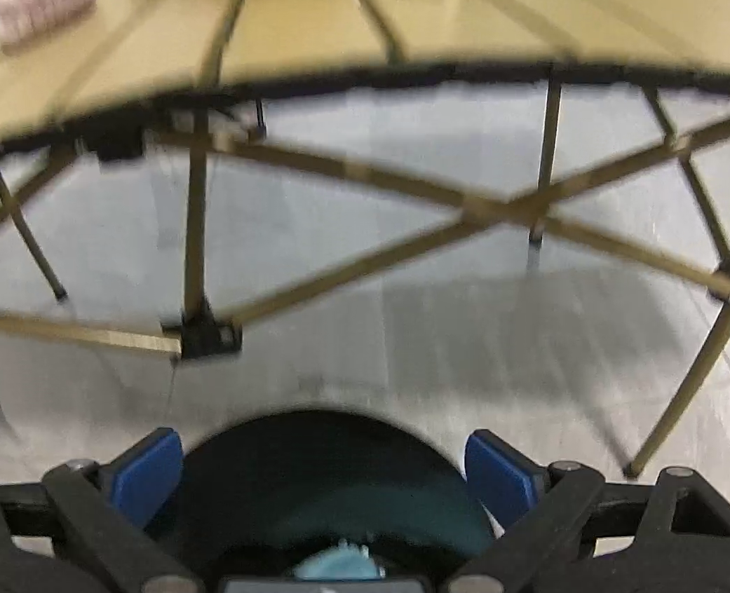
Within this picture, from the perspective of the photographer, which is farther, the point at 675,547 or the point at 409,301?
the point at 409,301

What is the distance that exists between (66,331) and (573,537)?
0.308 meters

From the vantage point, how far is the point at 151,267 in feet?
2.783

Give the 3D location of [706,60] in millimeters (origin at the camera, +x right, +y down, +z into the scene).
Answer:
(132, -91, 153)

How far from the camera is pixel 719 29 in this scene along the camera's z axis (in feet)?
0.637

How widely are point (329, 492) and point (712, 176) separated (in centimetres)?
109.6

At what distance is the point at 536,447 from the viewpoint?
57.8 cm

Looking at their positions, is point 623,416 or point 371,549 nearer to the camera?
point 371,549

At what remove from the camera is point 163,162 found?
1109mm

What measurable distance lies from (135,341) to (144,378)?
42.3cm

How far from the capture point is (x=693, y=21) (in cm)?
19.9

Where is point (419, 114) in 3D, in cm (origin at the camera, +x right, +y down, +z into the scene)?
(13.3, -42.9, 117.7)

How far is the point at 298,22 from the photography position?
0.182m

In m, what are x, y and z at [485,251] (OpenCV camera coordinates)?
(0.194, -0.072, 0.822)

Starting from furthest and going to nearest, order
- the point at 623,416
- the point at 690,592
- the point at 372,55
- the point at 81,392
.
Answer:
the point at 81,392 → the point at 623,416 → the point at 372,55 → the point at 690,592

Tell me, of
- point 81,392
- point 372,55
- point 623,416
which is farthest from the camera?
point 81,392

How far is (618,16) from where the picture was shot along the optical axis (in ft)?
0.614

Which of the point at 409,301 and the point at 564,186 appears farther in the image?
the point at 409,301

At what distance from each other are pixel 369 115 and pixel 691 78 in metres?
1.095

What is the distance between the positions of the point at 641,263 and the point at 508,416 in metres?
0.365

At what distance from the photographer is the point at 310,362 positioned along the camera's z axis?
0.687m

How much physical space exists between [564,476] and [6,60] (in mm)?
340

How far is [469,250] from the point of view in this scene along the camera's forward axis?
0.824 meters
